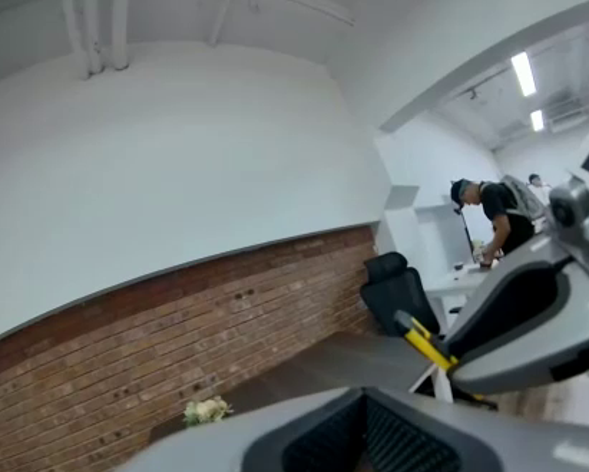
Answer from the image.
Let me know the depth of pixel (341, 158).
1.61 m
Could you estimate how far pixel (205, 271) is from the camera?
1.15 m
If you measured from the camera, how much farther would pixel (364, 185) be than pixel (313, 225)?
0.29 m
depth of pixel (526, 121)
3.13 m
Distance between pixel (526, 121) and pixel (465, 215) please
4.46 m
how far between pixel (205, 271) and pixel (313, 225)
0.66 m
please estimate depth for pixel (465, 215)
2.00 m
